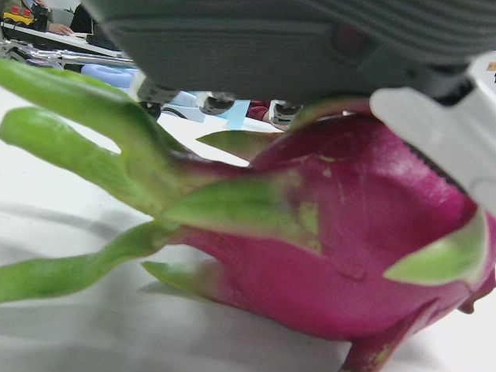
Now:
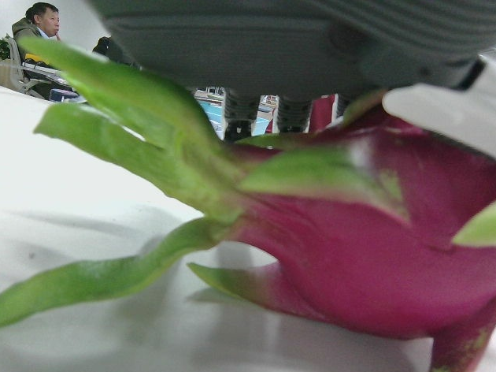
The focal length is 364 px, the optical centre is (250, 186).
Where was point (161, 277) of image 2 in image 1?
[113, 278]
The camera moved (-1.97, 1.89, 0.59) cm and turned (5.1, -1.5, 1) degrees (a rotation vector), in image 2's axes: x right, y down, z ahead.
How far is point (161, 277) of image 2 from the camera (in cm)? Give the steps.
In image 1: (113, 278)
Lens distortion: small
Corrected for the turn = (113, 278) rotated by (-5.1, 1.5, -1) degrees = (122, 315)
Disparity in x = 122 − 161 = -39 px
Pixels from centre = 122 − 250 = -128 px
Depth = (focal length × move right − pixels from centre × move ahead) ÷ disparity = (364 × (-1.97) − (-128) × 0.59) ÷ (-39) = (-717.08 − (-75.52)) ÷ (-39) = -641.56 ÷ (-39) = 16.5 cm
